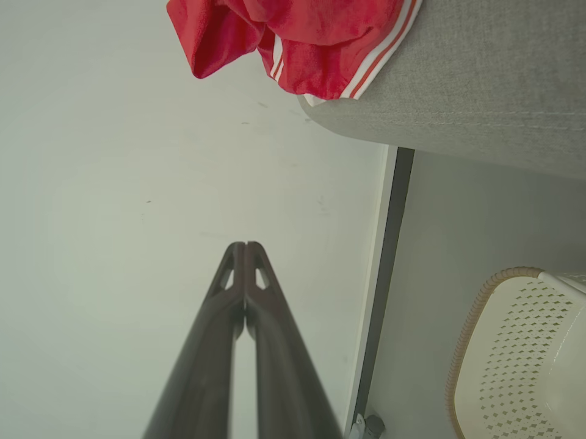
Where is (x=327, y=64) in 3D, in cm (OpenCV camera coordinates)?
(2.6, -11.7, 24.0)

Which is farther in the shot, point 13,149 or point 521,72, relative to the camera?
point 13,149

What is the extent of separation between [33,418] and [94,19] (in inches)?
40.96

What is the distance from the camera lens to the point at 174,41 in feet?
1.717

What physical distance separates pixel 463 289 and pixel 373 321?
29.9 cm

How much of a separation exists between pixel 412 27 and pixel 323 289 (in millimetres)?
673

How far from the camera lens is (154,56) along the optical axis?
1.722 feet

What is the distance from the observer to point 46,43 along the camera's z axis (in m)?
0.475

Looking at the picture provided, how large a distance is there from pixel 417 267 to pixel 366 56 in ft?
2.072

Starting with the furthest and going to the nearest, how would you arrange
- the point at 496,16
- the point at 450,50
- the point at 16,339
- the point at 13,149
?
the point at 16,339 → the point at 13,149 → the point at 450,50 → the point at 496,16

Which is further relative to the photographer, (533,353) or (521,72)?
(533,353)

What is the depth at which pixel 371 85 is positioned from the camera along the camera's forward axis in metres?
0.254

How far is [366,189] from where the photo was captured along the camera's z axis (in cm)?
71.3

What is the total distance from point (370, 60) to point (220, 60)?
121 millimetres

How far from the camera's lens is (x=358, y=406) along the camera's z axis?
0.978 metres

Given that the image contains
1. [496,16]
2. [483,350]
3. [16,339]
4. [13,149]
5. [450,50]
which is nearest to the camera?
[496,16]

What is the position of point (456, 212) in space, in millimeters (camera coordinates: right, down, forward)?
(321, -13, 628)

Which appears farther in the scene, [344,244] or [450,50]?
[344,244]

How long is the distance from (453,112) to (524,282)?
0.278 metres

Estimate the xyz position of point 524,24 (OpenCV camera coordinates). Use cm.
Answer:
(9.4, -7.9, 13.2)

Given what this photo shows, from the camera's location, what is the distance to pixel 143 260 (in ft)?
2.150

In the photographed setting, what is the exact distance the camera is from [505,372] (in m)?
0.448

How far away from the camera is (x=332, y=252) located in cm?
75.7
